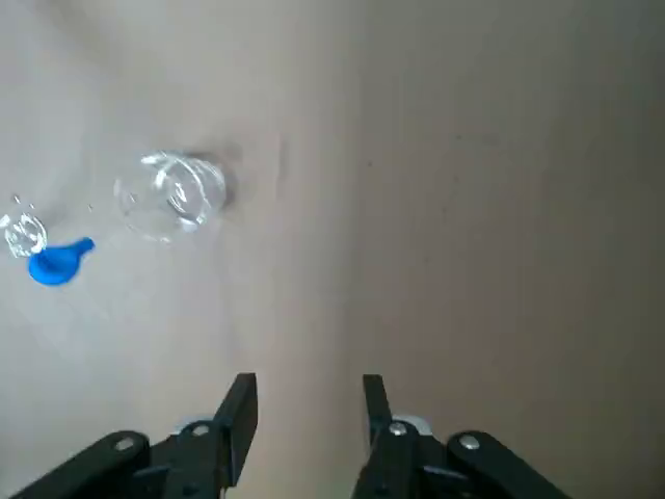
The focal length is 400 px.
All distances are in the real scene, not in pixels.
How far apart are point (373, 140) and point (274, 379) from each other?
372 mm

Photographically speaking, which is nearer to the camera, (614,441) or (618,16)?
(618,16)

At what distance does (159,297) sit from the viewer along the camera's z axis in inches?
22.17

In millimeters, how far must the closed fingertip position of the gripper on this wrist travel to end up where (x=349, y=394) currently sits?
484

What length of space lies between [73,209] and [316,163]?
0.329 metres

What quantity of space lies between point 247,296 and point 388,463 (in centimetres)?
49.7

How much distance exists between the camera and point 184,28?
0.489 meters

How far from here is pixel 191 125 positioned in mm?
514

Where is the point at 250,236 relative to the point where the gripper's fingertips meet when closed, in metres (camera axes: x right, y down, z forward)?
(-0.105, -0.075, 0.394)

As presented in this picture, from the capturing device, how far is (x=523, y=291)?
0.587 m

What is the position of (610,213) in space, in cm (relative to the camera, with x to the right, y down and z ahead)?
(39.3, -5.4, 56.7)

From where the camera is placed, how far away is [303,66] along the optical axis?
19.87 inches

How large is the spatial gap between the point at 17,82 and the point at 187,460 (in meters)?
0.597

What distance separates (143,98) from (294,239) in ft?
0.858

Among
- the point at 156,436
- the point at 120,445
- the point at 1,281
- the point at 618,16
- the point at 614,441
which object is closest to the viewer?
the point at 120,445

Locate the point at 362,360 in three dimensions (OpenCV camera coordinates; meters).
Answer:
(0.042, 0.162, 0.598)

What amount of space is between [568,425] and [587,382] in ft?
0.263

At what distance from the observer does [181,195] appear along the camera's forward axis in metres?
0.530

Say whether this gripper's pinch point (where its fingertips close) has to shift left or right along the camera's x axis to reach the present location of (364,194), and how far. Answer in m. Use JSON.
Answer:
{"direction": "right", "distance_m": 0.049}

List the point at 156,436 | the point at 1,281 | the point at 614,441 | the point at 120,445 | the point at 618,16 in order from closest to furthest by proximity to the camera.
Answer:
the point at 120,445 → the point at 618,16 → the point at 1,281 → the point at 156,436 → the point at 614,441

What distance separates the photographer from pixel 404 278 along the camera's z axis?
573mm

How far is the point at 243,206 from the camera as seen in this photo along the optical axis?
1.772 ft

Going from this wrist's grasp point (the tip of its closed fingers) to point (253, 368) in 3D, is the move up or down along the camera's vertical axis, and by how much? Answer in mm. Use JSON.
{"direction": "down", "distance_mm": 119}

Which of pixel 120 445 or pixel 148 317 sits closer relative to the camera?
pixel 120 445

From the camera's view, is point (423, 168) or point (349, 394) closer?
point (423, 168)

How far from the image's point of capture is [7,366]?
576 mm

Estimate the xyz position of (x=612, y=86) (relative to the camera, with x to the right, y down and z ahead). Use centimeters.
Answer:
(36.9, -21.8, 52.9)
